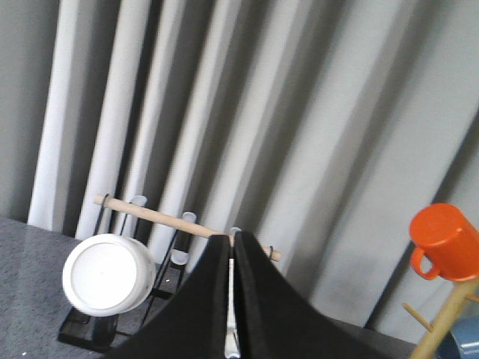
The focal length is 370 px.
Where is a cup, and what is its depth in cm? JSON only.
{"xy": [444, 237], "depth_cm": 43.1}
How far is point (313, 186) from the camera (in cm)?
58.3
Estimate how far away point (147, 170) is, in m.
0.588
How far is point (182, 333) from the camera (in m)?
0.064
